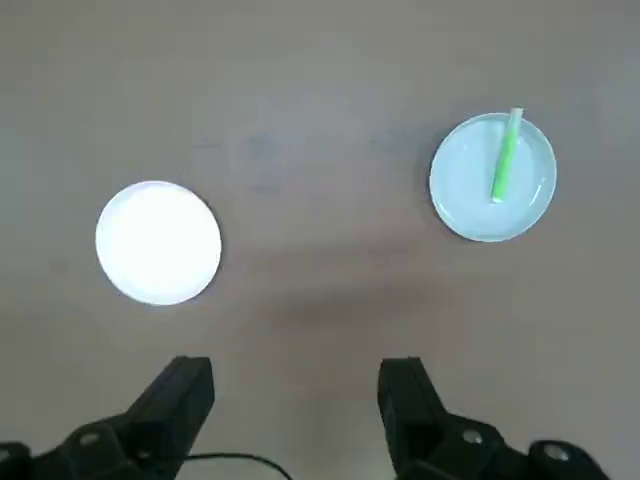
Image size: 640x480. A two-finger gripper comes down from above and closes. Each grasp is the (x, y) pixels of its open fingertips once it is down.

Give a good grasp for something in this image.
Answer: [[485, 161], [520, 168]]

